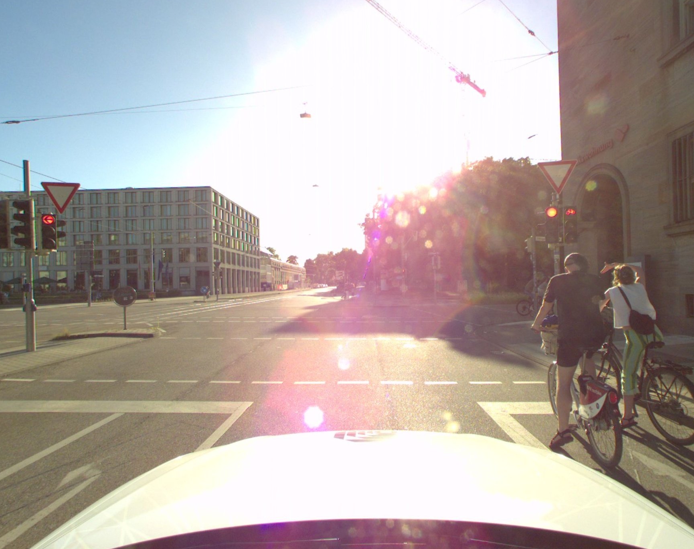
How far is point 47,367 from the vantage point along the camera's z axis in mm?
7731

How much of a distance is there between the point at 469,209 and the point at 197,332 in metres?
34.8

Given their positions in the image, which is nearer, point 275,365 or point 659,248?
point 275,365

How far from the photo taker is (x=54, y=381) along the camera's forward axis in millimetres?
6599

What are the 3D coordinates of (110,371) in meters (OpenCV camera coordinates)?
(-4.36, 1.78, 7.31)

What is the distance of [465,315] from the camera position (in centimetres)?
1835

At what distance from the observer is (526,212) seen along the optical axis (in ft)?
139

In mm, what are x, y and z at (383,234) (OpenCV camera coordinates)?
(4498, -4781, 47849)

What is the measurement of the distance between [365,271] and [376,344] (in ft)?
207

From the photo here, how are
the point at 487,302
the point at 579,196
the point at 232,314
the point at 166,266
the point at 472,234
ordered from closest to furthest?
1. the point at 579,196
2. the point at 232,314
3. the point at 487,302
4. the point at 472,234
5. the point at 166,266

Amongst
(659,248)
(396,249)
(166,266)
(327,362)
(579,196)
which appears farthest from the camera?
(166,266)

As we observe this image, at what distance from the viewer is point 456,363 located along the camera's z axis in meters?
7.58

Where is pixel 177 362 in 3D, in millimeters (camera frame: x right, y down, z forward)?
(-3490, 1788, 8083)

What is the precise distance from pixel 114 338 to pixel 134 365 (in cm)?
434

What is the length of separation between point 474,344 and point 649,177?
6222mm

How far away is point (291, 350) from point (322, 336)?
2446mm

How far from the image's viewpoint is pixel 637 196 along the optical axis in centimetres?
1032

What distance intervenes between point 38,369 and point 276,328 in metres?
7.24

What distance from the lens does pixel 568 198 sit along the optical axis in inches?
548

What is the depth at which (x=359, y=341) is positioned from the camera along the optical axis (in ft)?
34.9

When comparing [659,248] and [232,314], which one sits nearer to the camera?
[659,248]

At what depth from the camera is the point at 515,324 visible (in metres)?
13.7

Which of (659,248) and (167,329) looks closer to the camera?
(659,248)
